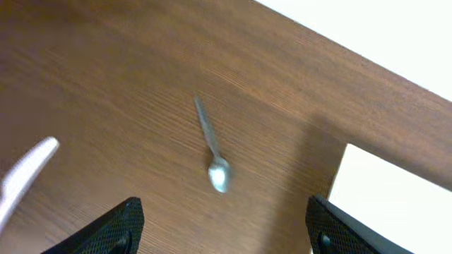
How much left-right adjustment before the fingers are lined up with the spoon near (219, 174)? It's 9 millimetres left.
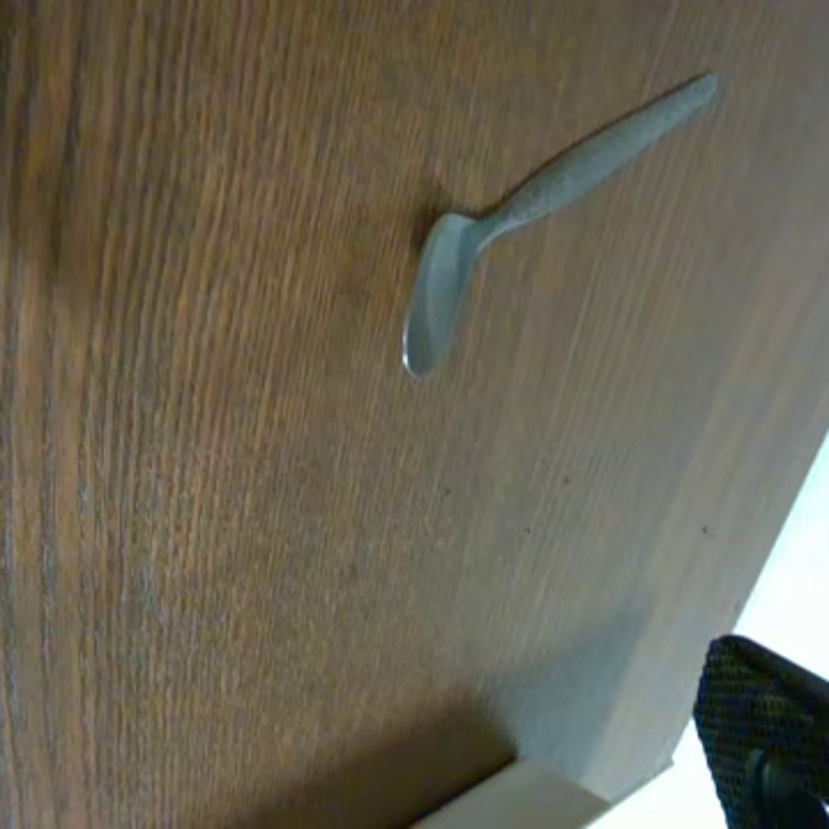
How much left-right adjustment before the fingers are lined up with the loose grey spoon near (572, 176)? It's 56 millimetres right.
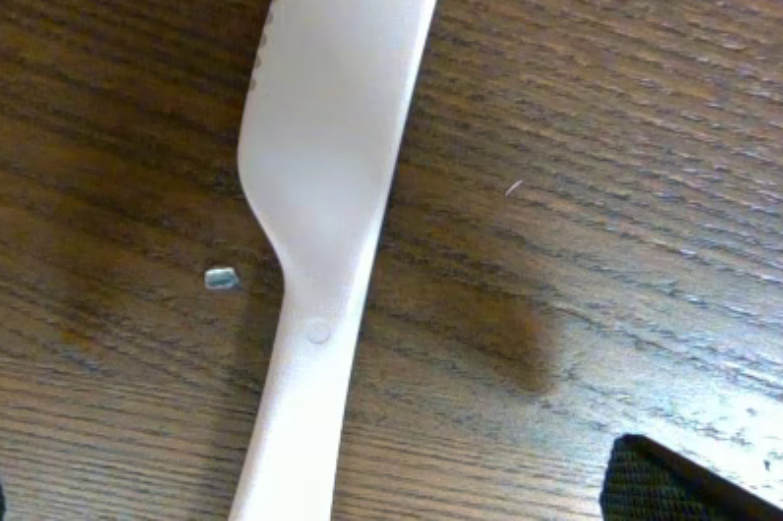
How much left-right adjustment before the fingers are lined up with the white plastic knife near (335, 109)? It's 5 millimetres right.
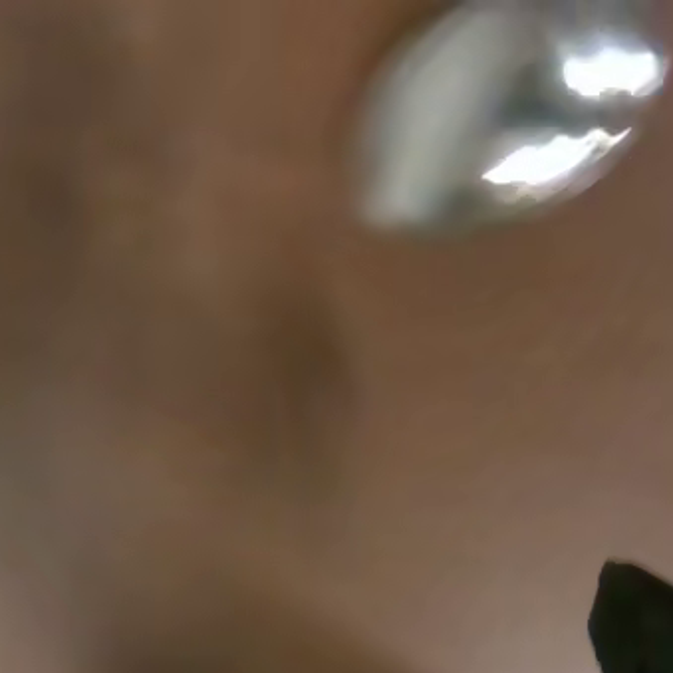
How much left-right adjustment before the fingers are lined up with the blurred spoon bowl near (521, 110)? It's 52 millimetres right.
